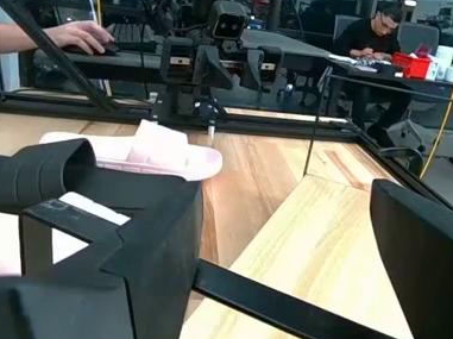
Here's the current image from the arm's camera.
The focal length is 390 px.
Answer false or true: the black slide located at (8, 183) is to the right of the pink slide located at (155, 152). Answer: false
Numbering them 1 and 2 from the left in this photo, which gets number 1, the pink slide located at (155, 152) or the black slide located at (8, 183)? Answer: the black slide
